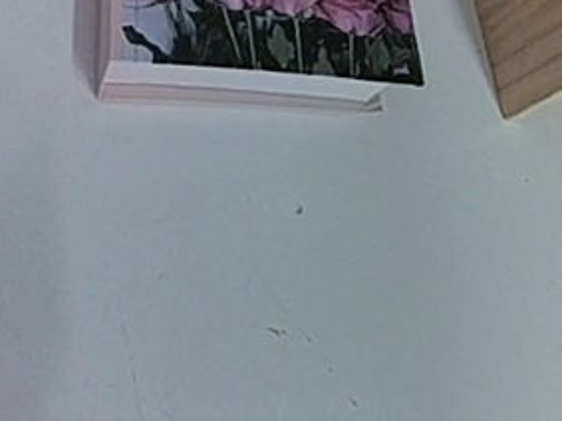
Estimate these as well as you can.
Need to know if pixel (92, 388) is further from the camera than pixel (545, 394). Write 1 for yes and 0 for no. 0
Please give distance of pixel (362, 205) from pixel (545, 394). It comes to 0.158 m.
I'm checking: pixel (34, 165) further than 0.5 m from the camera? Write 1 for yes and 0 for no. 0
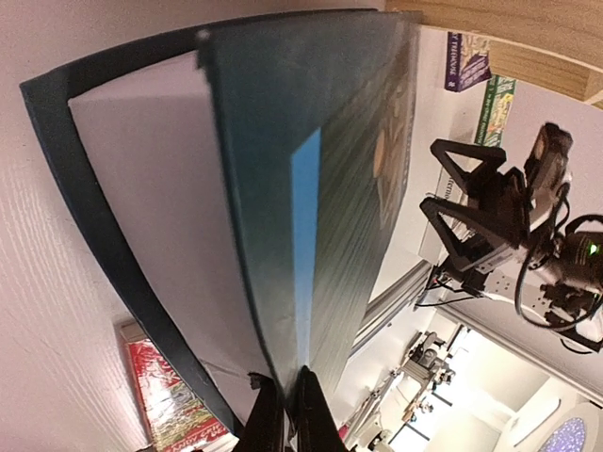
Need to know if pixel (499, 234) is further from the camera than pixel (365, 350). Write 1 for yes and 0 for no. 0
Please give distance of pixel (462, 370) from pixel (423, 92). It comes to 5.008 m.
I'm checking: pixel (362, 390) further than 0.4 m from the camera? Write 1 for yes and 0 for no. 1
